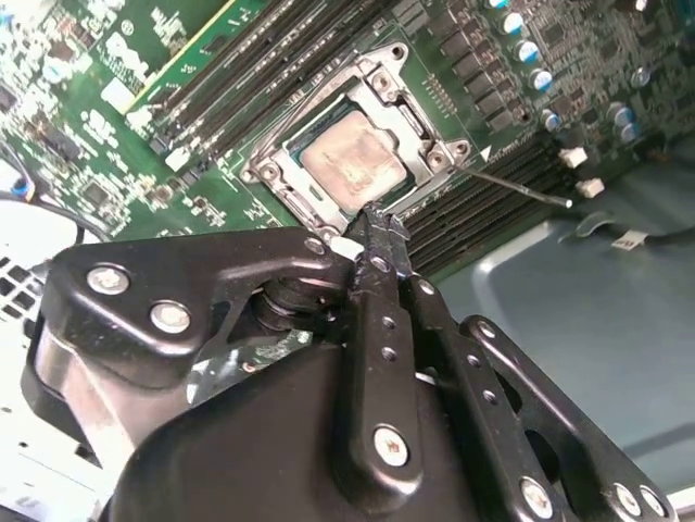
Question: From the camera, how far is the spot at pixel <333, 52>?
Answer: 191 millimetres

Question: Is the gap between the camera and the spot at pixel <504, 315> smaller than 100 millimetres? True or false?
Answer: False

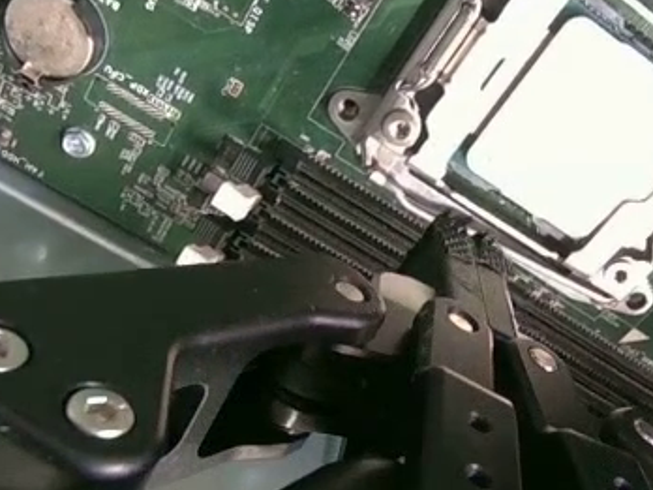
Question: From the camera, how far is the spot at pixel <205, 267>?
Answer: 101 millimetres

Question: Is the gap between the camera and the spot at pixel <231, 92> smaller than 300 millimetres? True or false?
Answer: True

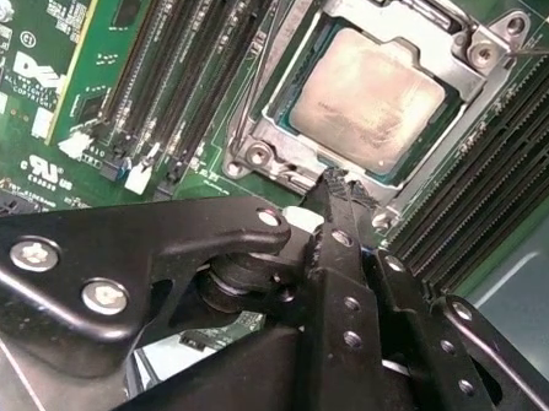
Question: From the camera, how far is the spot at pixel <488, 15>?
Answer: 157 millimetres

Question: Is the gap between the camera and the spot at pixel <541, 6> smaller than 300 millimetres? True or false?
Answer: True

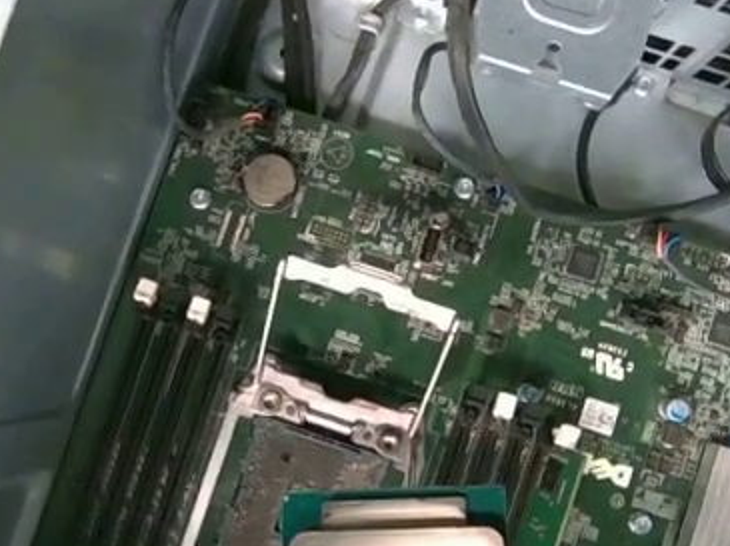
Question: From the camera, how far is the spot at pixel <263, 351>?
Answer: 285 millimetres

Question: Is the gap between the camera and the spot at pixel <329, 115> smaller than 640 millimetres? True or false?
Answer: True

